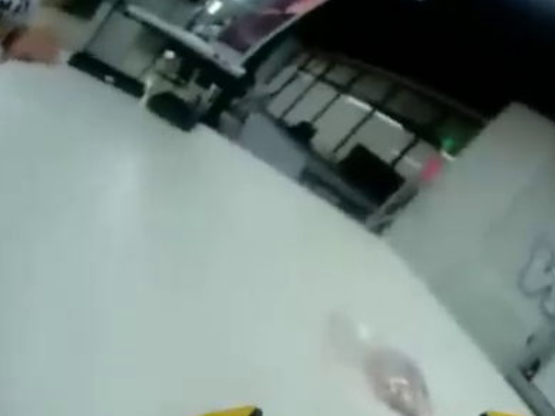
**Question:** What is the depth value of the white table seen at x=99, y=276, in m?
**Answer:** 0.151 metres

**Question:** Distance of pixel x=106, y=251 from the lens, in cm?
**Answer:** 17.0 centimetres

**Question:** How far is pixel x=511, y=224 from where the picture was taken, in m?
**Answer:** 2.039 metres

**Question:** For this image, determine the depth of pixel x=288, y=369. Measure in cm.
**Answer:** 18.4 centimetres

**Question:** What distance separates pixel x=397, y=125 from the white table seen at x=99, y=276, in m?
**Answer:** 4.053 metres

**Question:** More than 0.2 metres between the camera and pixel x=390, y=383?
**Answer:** yes

